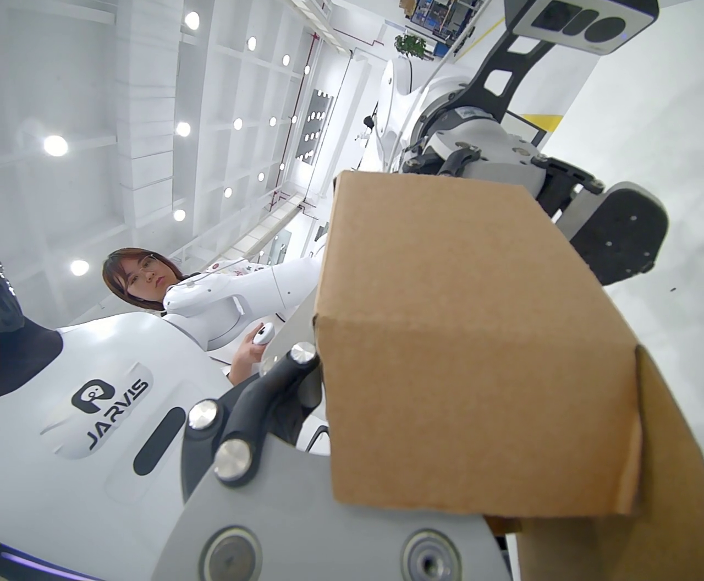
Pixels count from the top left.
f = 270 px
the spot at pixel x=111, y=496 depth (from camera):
8 in.
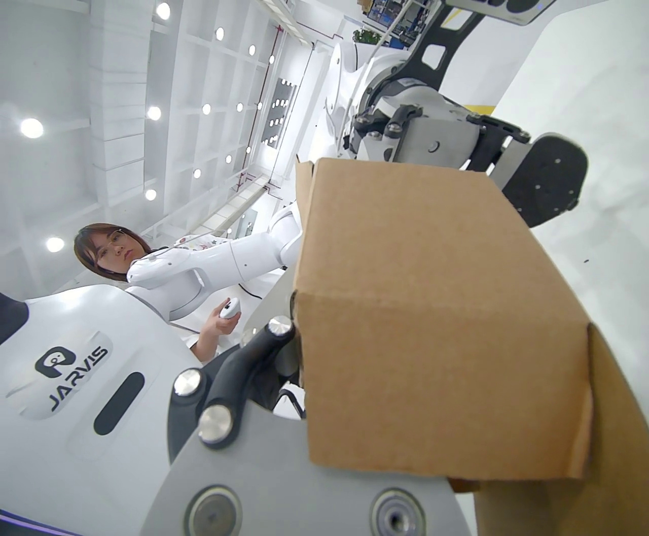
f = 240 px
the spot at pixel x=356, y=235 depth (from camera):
3 in.
